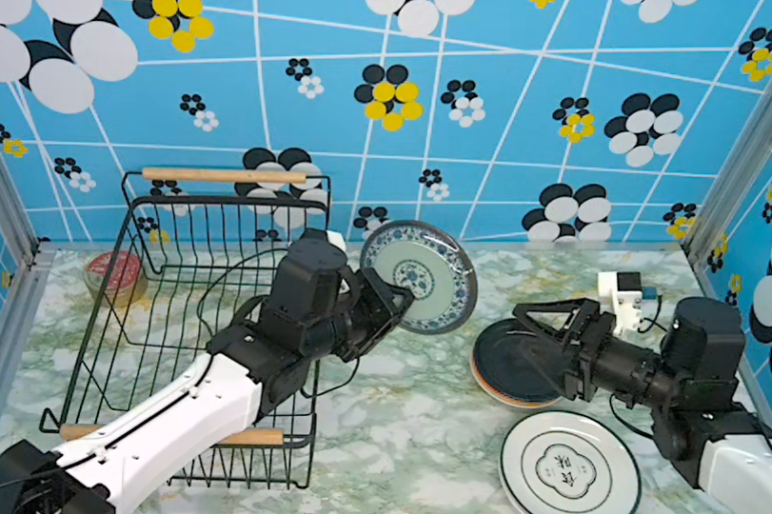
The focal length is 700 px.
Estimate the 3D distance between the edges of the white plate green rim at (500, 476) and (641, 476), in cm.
18.4
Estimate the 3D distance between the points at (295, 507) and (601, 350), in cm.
43.9
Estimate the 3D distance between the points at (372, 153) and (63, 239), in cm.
57.5
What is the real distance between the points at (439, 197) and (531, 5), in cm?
34.6
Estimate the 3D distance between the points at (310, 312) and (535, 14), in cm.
57.9
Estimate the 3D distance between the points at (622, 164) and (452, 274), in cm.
46.9
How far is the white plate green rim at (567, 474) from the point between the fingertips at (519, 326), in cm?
24.2
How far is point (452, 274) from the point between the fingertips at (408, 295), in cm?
6.8
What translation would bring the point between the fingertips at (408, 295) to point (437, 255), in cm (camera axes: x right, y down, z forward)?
3.8, -4.9, 2.8
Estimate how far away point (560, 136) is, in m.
1.103
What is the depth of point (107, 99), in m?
1.052
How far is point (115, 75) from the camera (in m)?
1.012
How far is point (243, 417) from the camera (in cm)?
60.0
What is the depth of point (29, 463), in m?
0.475
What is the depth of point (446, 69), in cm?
102.2
